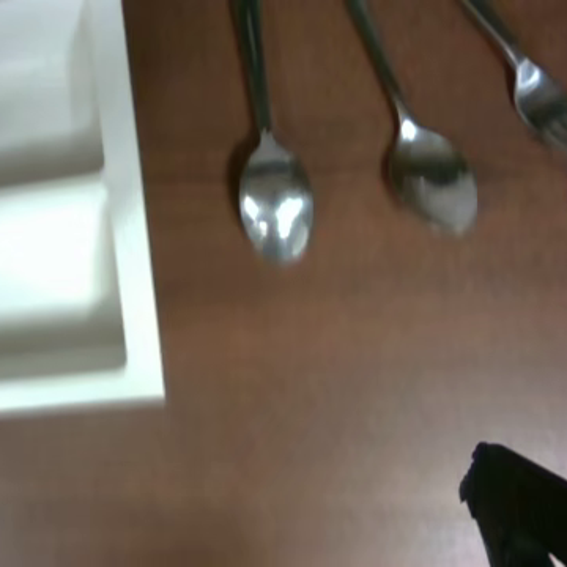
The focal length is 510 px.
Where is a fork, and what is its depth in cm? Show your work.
Pixel: (548, 111)
Endpoints: (513, 102), (545, 72)
Span in the image = √((545 - 513)² + (102 - 72)²) = 44 px
Real span ≈ 2.4 cm
Depth = focal length · real span / span in the image = 510 · 2.4 / 44 = 27.8 cm
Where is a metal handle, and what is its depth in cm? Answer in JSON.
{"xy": [262, 103], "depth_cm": 29.8}
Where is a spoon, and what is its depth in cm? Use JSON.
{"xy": [430, 172], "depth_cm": 27.0}
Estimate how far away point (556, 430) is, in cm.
28.5
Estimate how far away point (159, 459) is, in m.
0.309
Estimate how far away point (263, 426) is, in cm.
30.2
